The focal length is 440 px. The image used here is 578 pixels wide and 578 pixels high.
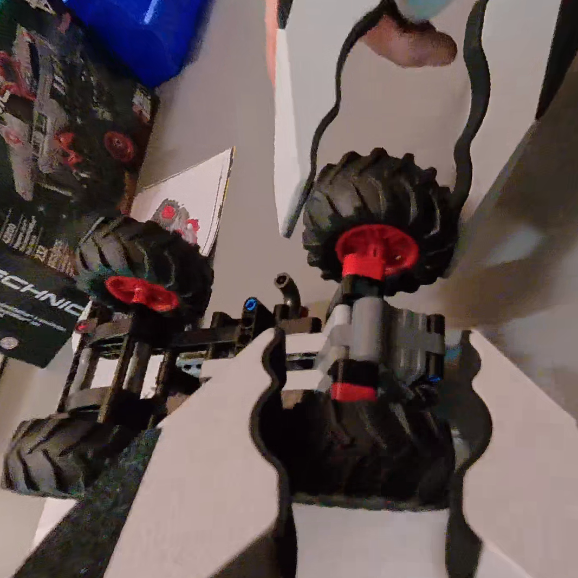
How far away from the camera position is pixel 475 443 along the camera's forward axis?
0.295ft

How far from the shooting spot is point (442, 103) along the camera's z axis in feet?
0.996

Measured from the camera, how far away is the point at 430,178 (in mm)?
154

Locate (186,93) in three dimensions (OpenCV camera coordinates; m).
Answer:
(-0.098, -0.197, 0.554)

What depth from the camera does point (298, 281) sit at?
0.303 m

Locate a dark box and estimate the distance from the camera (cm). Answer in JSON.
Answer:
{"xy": [6, 174], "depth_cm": 41.7}

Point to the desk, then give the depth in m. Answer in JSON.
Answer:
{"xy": [214, 111], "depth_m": 0.492}

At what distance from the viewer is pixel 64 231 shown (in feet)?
1.437

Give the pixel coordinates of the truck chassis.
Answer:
(242, 338)

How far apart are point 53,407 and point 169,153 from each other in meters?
0.269

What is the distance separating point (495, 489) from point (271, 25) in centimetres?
18.5

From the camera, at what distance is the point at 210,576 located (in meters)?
0.060

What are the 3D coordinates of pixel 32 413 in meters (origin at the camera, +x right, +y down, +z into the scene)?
(-0.223, 0.119, 0.429)

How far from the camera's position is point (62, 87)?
48.4cm

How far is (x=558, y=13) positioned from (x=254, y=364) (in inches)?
5.99

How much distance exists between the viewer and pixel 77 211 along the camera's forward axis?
45.4cm
